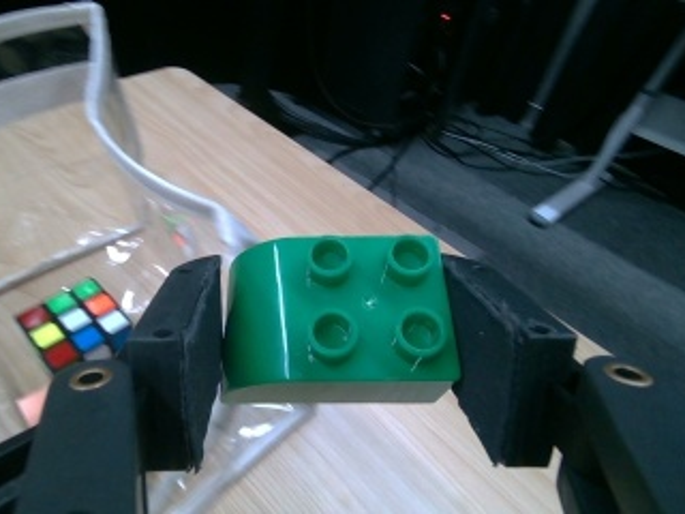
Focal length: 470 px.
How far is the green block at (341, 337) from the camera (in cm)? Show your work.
Actual size ≈ 3.2 cm
Edges: (341, 238), (341, 401)
Apparent size = 401 − 238 = 163 px
Distance from the camera = focal length × actual size ÷ apparent size = 470 × 3.2 ÷ 163 = 9.2 cm
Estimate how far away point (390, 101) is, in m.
1.665
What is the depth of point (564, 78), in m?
1.771
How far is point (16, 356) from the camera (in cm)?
34.3
